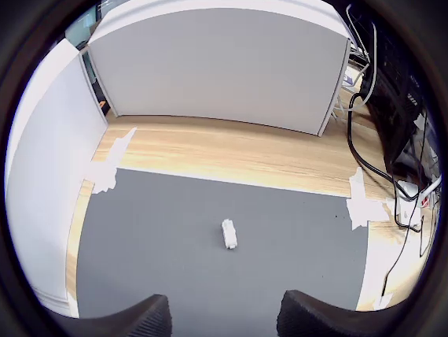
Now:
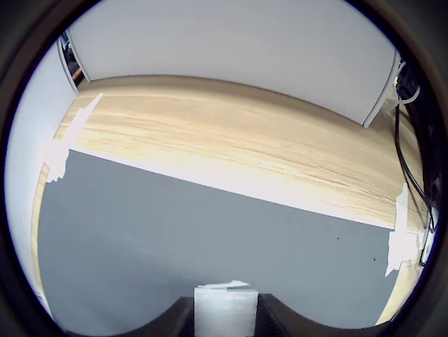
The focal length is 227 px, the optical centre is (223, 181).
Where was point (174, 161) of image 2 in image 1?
[202, 171]
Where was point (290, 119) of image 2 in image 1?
[267, 140]
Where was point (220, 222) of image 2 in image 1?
[234, 200]
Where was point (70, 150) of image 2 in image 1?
[117, 168]
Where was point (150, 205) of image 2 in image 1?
[191, 196]
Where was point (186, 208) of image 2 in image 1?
[214, 195]
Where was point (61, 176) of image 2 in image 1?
[112, 187]
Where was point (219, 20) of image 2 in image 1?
[222, 80]
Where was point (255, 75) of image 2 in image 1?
[244, 114]
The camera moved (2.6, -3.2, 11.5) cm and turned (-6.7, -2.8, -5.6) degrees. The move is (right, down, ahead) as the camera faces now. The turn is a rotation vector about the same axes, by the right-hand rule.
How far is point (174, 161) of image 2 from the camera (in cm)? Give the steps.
Same point in image 1: (202, 171)
Lens distortion: small
With the camera's turn undone = (202, 171) rotated by (6.7, 2.8, 5.6) degrees = (215, 143)
Parallax in x = 215 - 174 = 41 px
Pixels from centre = 215 - 223 = -8 px
Depth = (focal length * move right - pixels from centre * move ahead) / parallax = (227 * 2.6 - (-8) * 11.5) / 41 = (590.2 - (-92)) / 41 = 682.2 / 41 = 16.6 cm
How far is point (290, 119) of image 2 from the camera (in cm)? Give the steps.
Same point in image 1: (267, 140)
Lens distortion: too large to triangulate
Depth by eye ≈ 16.5 cm
